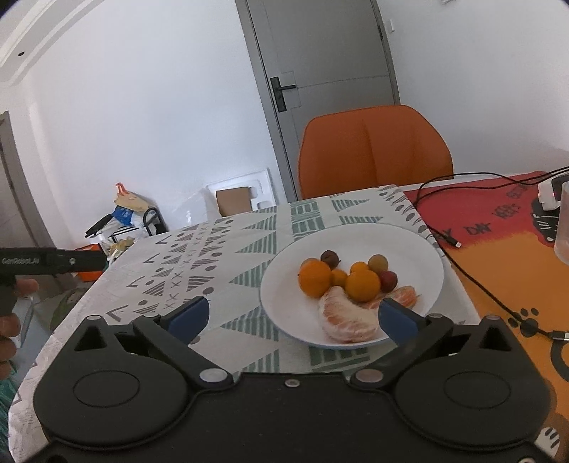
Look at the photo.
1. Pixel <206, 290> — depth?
0.38 m
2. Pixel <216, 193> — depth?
1.82 m
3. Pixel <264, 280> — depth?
0.31 m
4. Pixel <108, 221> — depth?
1.79 m
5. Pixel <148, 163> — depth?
1.75 m
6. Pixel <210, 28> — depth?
1.29 m
